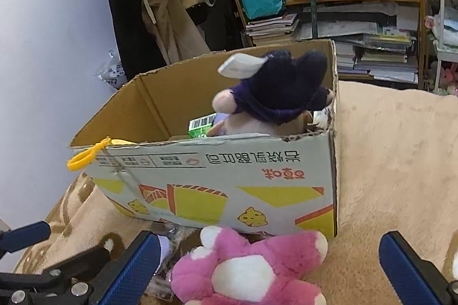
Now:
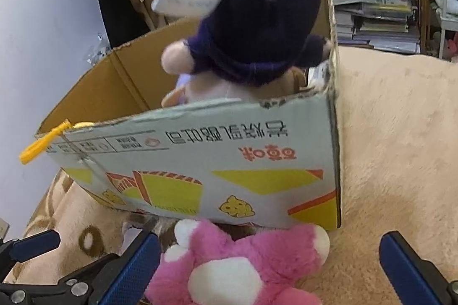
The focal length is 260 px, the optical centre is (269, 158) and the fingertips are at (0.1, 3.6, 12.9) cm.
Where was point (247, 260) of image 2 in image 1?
[263, 257]
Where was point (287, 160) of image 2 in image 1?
[298, 179]
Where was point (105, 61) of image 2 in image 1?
[132, 84]
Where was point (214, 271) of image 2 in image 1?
[235, 266]
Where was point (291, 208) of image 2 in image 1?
[298, 218]
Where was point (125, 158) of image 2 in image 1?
[164, 173]
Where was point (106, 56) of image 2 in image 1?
[128, 78]
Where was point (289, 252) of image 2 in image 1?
[297, 250]
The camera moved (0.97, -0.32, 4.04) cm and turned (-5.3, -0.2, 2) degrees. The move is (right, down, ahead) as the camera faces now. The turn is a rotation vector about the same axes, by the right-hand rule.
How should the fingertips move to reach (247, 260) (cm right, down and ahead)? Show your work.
Same point in image 1: (263, 257)
Lens distortion: small
Without the rotation = (263, 257) rotated by (5.3, 0.2, -2) degrees = (267, 230)
Shift in y = 230 - 260 = -30 px
Pixels from centre = 230 - 158 = 72 px
Depth = (focal length × move down - pixels from centre × move ahead) / shift = (260 × (-0.32) - 72 × 4.04) / (-30) = (-83.2 - 290.88) / (-30) = -374.08 / (-30) = 12.5 cm
Right of the camera ≈ -1.1 cm
Down from the camera ≈ 5.2 cm
Offset = (right, down, depth) - fingertips = (-1.1, 5.2, 12.5) - (0.1, 3.6, 12.9) = (-1.2, 1.6, -0.4) cm
Between the fingers? maybe
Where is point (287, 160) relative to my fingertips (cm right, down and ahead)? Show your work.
Same point in image 1: (298, 179)
Lens distortion: small
Without the rotation = (298, 179) rotated by (5.3, 0.2, -2) degrees = (299, 154)
Shift in x = 299 - 287 = 12 px
Pixels from centre = 299 - 269 = 30 px
Depth = (focal length × move right - pixels from centre × move ahead) / shift = (260 × 0.97 - 30 × 4.04) / 12 = (252.2 - 121.2) / 12 = 131 / 12 = 10.9 cm
Right of the camera = (x - centre x) × depth / focal length = (287 - 269) × 10.9 / 260 = 0.8 cm
Down from the camera = (y - centre y) × depth / focal length = (160 - 158) × 10.9 / 260 = 0.1 cm
Offset = (right, down, depth) - fingertips = (0.8, 0.1, 10.9) - (0.1, 3.6, 12.9) = (0.7, -3.5, -2.0) cm
Between the fingers? no
